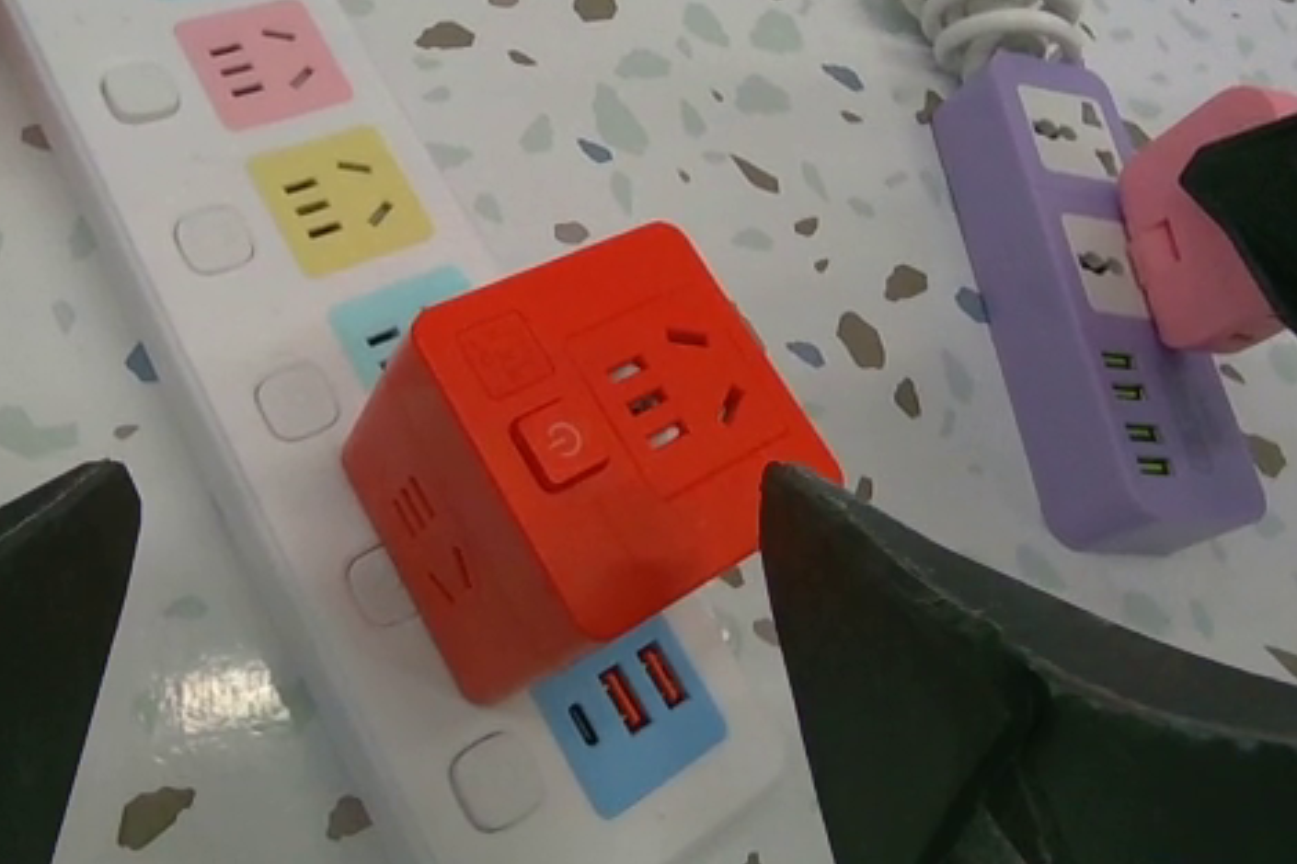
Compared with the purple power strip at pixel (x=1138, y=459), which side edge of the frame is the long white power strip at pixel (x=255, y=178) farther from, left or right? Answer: right
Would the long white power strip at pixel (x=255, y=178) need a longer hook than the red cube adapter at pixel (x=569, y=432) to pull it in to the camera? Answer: yes
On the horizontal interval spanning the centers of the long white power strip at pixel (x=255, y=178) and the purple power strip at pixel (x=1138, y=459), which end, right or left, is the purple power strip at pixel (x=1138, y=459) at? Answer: right
